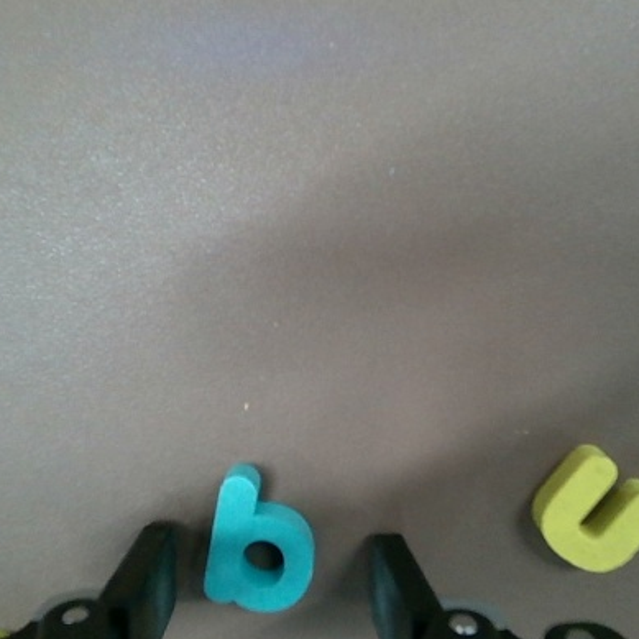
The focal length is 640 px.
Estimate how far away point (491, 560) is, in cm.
15.1
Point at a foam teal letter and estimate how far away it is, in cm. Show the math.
Pixel: (243, 521)
Edge pixels: (213, 531), (313, 548)
Size in pixels = sqrt((313 - 213)**2 + (548 - 531)**2) = 101 px
Real size ~ 2.3 cm
Distance = focal length * real size / size in pixels = 640 * 2.3 / 101 = 14.6 cm
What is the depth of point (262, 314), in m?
0.146
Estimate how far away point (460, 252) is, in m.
0.141
